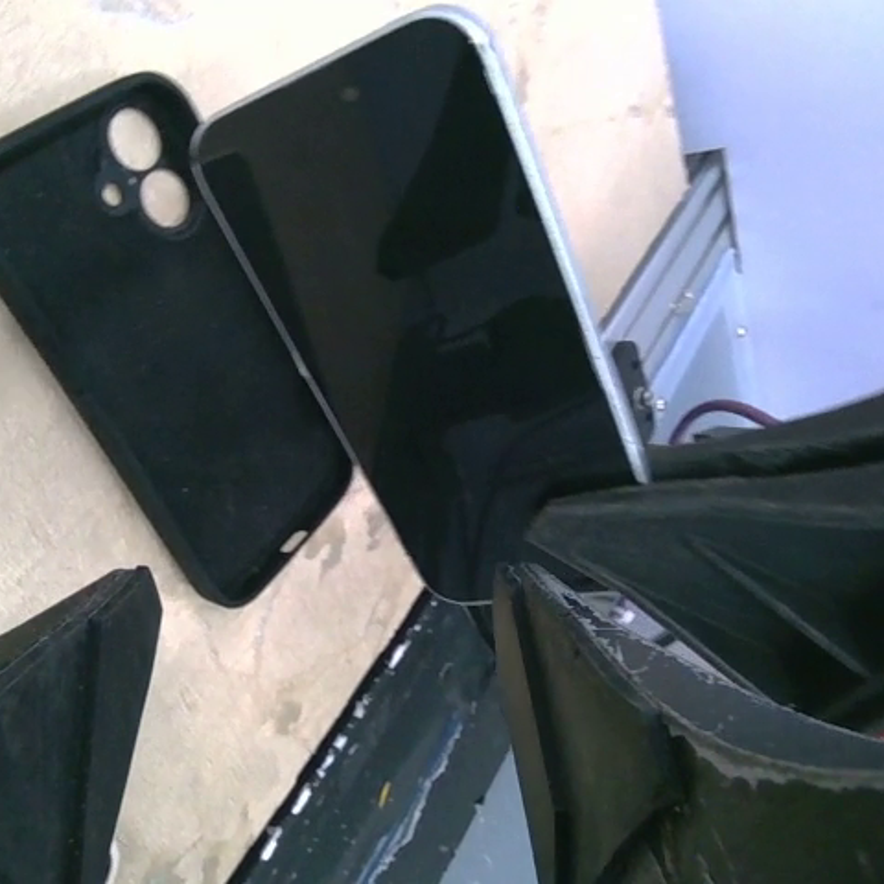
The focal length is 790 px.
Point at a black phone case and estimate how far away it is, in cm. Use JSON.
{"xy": [131, 299], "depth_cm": 22.1}
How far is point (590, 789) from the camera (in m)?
0.091
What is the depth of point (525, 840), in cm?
42.9
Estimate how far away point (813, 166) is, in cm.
52.7
